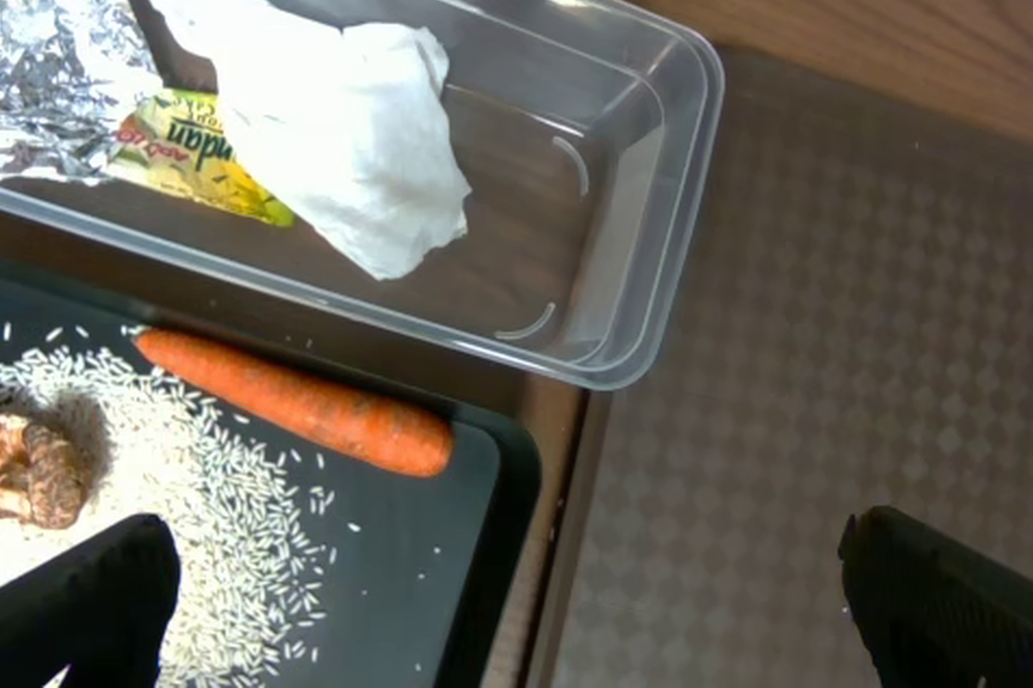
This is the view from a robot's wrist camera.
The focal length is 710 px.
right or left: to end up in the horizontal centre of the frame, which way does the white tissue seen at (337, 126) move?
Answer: right
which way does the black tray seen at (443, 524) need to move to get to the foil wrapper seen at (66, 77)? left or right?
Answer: left
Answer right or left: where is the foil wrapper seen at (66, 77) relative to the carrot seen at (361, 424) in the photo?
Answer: left
